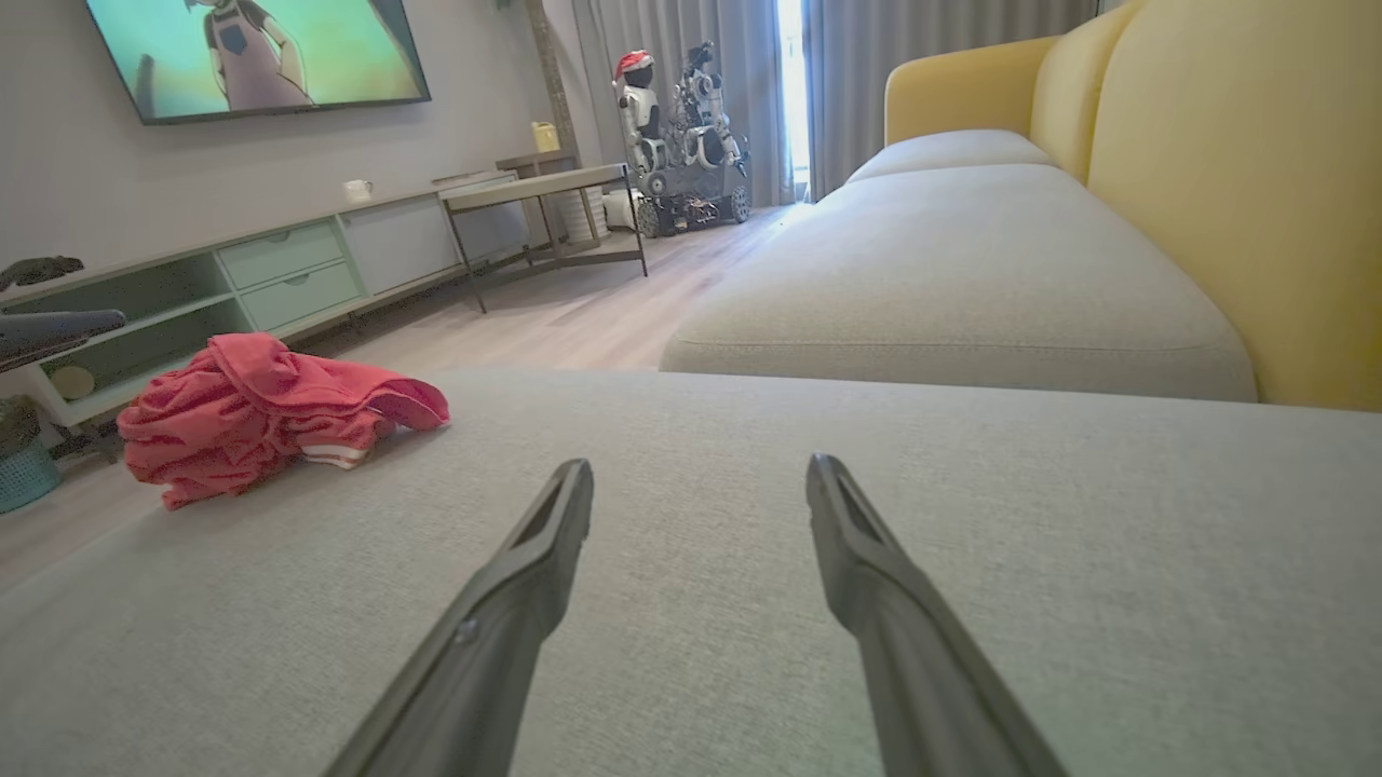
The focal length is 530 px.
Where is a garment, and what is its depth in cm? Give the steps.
Pixel: (266, 403)
Endpoints: (263, 333), (293, 460)
Size in the image = √((293 − 263)² + (460 − 333)²) = 130 px
Physical size ≈ 8.7 cm
Depth = focal length × physical size / size in the image = 530 × 8.7 / 130 = 35.5 cm
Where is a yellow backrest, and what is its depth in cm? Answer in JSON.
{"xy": [1235, 163], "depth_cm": 50.0}
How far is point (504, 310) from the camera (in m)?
2.221
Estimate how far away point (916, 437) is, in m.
0.271
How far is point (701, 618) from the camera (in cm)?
18.8
